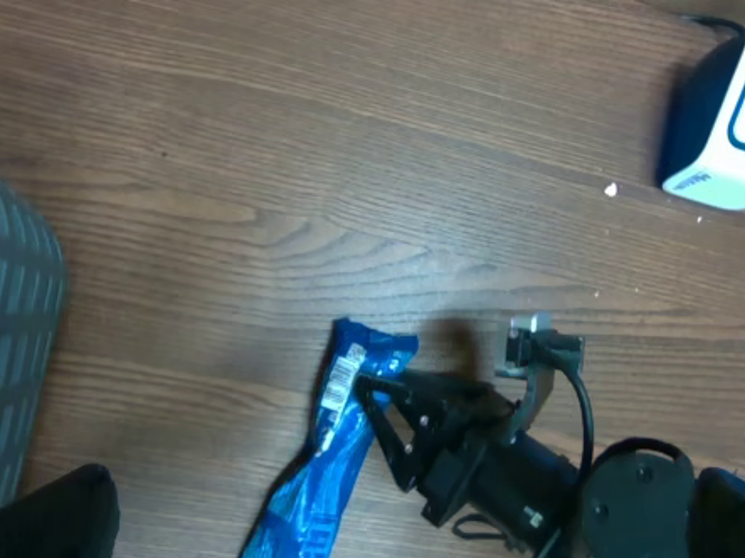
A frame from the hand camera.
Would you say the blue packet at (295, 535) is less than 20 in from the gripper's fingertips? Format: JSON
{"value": true}
